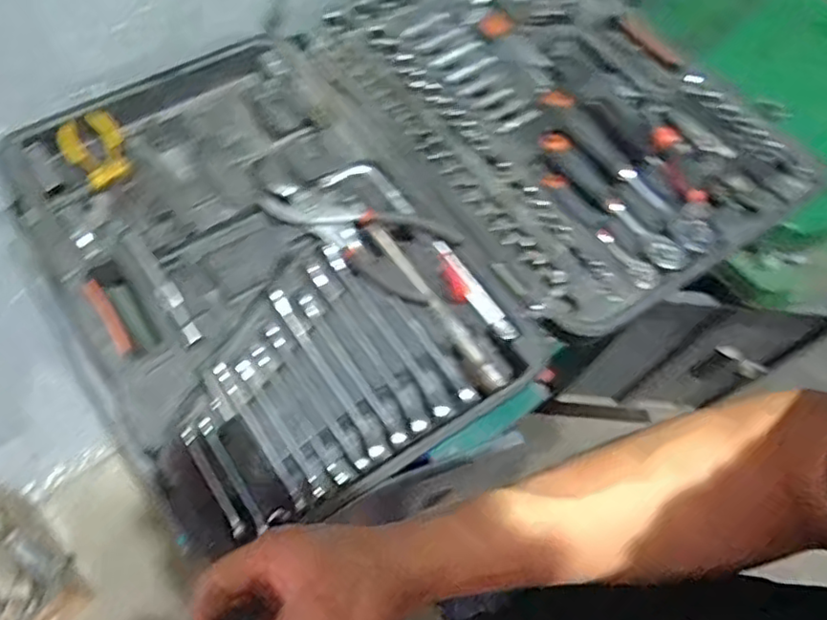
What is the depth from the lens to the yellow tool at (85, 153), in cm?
67.4
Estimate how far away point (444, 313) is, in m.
0.607
